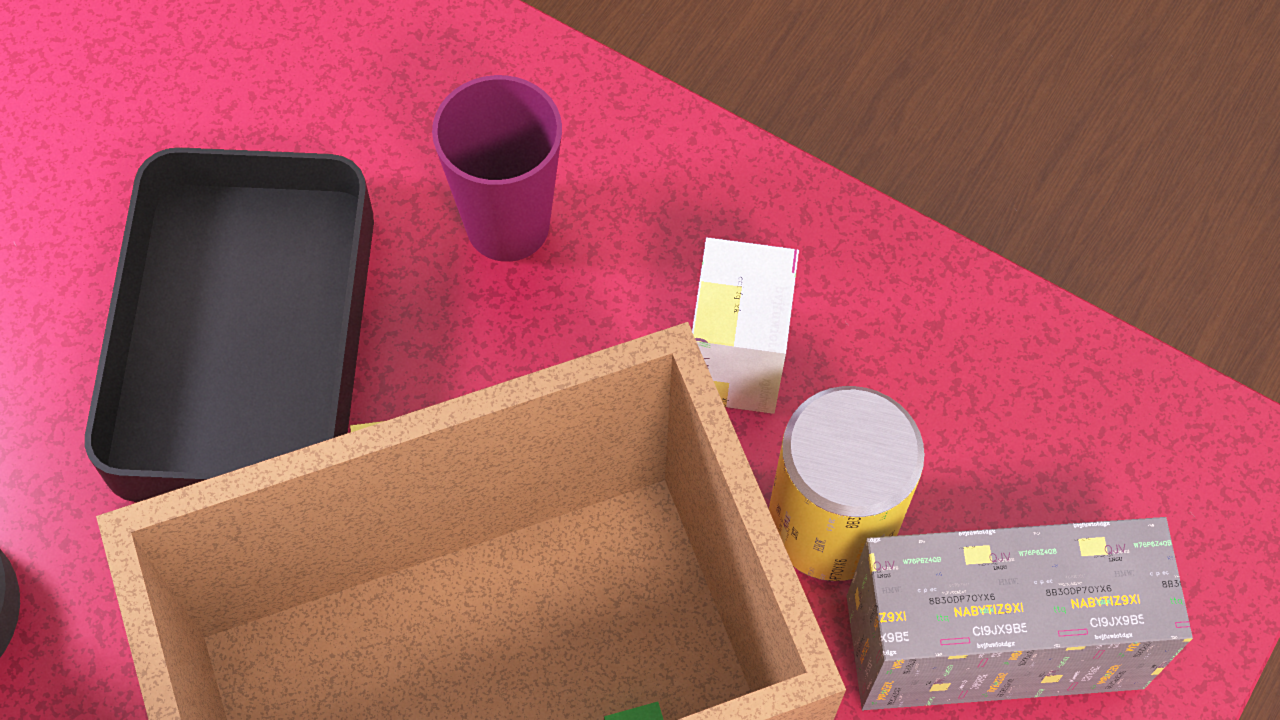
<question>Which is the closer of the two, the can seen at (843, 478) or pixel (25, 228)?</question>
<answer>The can seen at (843, 478)</answer>
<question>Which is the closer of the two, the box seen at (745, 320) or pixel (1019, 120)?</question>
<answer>The box seen at (745, 320)</answer>
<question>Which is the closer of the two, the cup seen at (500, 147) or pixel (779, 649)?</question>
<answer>Pixel (779, 649)</answer>
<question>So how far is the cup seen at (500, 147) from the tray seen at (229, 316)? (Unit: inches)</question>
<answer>7.6 inches</answer>
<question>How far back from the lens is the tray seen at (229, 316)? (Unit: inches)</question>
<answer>42.9 inches</answer>
